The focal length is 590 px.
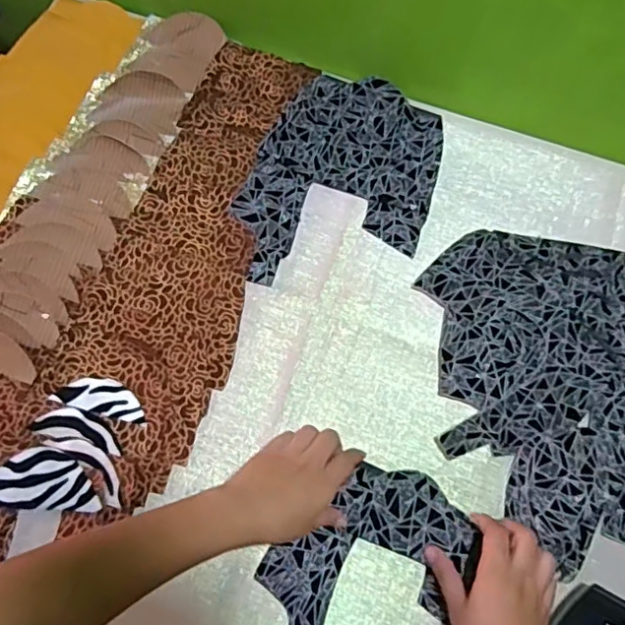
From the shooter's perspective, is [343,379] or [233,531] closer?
[233,531]

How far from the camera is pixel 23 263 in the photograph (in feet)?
1.871

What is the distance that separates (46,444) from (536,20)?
1.942 ft

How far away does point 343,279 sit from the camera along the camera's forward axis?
606 millimetres

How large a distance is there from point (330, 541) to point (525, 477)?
18.1cm

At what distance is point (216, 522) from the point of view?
1.372ft

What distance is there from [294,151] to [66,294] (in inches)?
11.00

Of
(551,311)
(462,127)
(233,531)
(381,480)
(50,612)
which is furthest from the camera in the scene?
(462,127)

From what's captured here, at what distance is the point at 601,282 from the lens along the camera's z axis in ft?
1.997

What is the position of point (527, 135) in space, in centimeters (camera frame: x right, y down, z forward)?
(23.6, -19.7, 67.2)

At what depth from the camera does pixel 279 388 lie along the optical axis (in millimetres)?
565

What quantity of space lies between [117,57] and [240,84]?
0.486 feet

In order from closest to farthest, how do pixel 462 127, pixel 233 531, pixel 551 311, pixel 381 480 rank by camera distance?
1. pixel 233 531
2. pixel 381 480
3. pixel 551 311
4. pixel 462 127

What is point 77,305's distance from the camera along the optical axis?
1.861 ft

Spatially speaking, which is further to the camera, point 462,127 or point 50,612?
point 462,127

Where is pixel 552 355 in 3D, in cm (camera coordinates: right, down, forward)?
(22.2, 4.0, 57.5)

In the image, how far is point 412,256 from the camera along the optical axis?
0.617 meters

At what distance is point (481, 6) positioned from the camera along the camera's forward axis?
0.553 m

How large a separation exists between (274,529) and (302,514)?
0.088ft

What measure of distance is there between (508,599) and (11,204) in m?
0.573

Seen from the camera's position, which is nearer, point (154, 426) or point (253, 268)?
point (154, 426)

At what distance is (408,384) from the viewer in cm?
57.1

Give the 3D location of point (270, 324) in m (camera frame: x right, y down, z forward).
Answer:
(-0.042, 0.011, 0.581)
